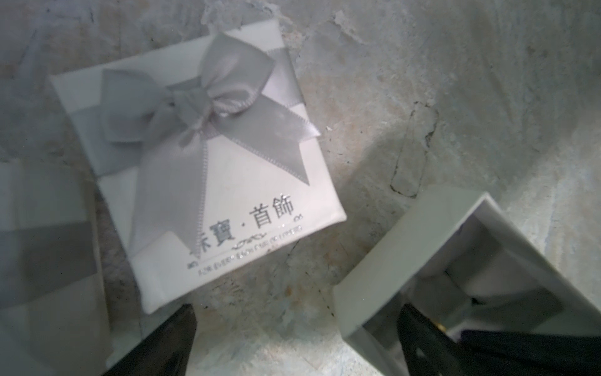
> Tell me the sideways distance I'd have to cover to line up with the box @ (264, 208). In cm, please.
1.1 centimeters to the left
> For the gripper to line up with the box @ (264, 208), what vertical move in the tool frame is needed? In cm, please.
5.1 centimeters up
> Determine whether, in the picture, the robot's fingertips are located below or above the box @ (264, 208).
below
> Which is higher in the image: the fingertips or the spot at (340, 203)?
the spot at (340, 203)
